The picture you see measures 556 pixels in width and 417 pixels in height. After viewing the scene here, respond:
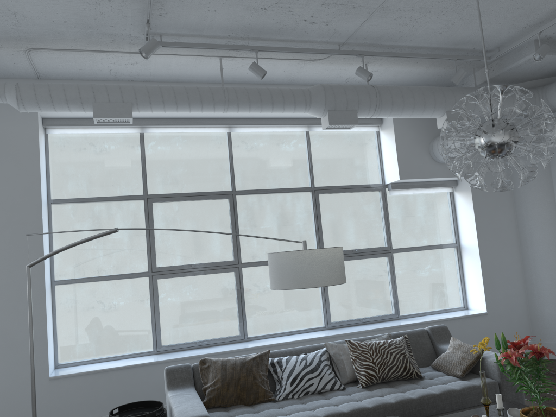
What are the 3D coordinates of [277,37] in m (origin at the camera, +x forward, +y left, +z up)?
(3.96, 0.00, 1.40)

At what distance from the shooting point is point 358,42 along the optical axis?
4.19 metres

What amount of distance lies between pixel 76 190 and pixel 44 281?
14.2 m

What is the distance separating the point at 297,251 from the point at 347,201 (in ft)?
77.8

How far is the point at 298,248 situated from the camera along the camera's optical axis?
23.6 m

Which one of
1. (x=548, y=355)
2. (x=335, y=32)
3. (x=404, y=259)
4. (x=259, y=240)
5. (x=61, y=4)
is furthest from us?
(x=404, y=259)

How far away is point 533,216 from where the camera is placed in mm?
5613

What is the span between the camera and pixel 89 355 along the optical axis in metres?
16.0

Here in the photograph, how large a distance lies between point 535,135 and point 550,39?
2731 mm

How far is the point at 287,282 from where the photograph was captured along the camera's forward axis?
8.37ft

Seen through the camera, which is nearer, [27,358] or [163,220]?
[27,358]

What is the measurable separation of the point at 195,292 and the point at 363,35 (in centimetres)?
1699

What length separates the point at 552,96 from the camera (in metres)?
4.98

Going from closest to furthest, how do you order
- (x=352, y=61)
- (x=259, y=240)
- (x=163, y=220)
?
(x=352, y=61), (x=163, y=220), (x=259, y=240)

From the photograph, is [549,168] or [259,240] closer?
[549,168]

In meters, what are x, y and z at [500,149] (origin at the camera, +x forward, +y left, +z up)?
(2.43, -1.12, 0.30)

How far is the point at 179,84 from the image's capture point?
4752mm

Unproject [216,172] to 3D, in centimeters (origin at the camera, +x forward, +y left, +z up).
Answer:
(2229, 283, 167)

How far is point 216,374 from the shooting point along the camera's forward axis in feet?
11.7

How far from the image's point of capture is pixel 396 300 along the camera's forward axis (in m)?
5.53

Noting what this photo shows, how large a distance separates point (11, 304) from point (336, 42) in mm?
3568

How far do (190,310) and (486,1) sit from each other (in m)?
17.8
